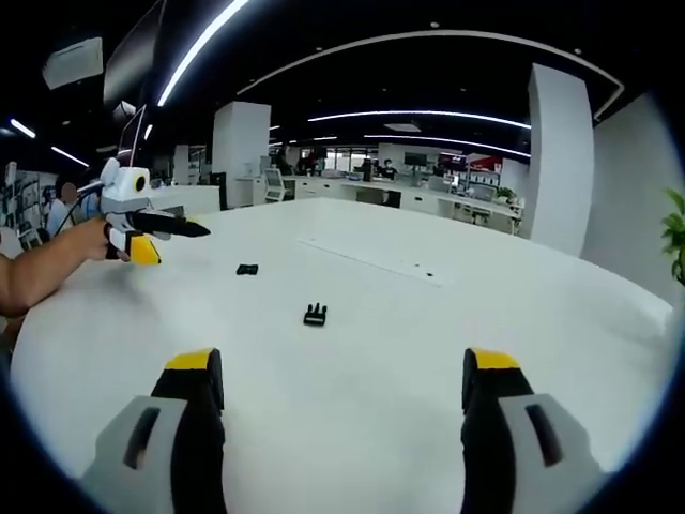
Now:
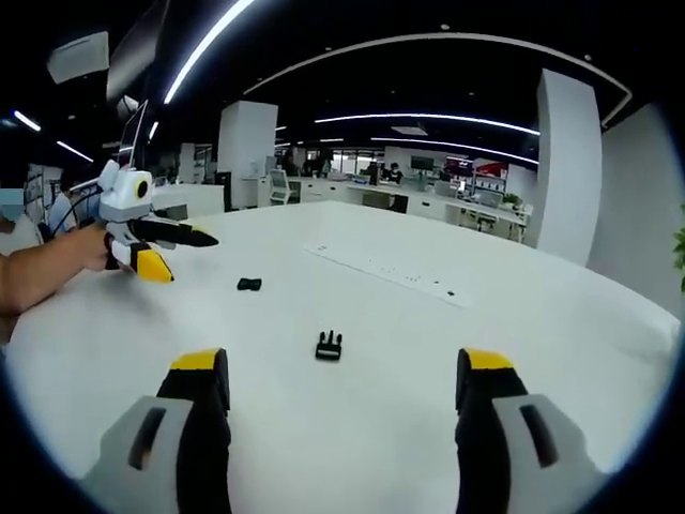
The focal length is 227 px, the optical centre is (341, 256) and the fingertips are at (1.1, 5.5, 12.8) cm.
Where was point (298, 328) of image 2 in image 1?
[291, 309]
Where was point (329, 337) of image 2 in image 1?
[315, 308]
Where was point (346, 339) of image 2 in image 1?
[331, 310]
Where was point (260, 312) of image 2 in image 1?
[256, 296]
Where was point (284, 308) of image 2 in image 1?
[277, 290]
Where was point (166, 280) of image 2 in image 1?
[154, 262]
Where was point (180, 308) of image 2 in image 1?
[177, 301]
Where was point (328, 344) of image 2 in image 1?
[314, 313]
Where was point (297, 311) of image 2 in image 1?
[288, 291]
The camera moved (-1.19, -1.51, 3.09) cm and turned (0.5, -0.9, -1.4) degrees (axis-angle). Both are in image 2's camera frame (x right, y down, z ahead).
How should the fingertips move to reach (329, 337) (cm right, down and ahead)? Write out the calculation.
Match in image 1: (315, 308)
Lens distortion: small
Without the rotation = (315, 308) rotated by (-0.5, 0.9, 1.4) degrees = (317, 309)
Shift in y = 309 − 337 = -28 px
Pixels from centre = 309 − 256 = 53 px
Depth = (focal length × move down − pixels from centre × move ahead) ÷ shift = (227 × (-1.51) − 53 × 3.09) ÷ (-28) = (-342.77 − 163.77) ÷ (-28) = -506.54 ÷ (-28) = 18.1 cm
Right of the camera ≈ -1.1 cm
Down from the camera ≈ 6.8 cm
Offset = (right, down, depth) − fingertips = (-1.1, 6.8, 18.1) − (1.1, 5.5, 12.8) = (-2.2, 1.3, 5.3) cm
Would closing now pinch that exact spot? no
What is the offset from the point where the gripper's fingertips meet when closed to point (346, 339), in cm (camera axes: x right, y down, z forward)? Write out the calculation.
Match in image 1: (331, 310)
Lens distortion: too large to triangulate
Depth by eye ≈ 19.2 cm
Right of the camera ≈ 0.4 cm
Down from the camera ≈ 7.3 cm
Offset = (right, down, depth) − fingertips = (0.4, 7.3, 19.2) − (1.1, 5.5, 12.8) = (-0.7, 1.8, 6.4) cm
Would closing now pinch that exact spot? no
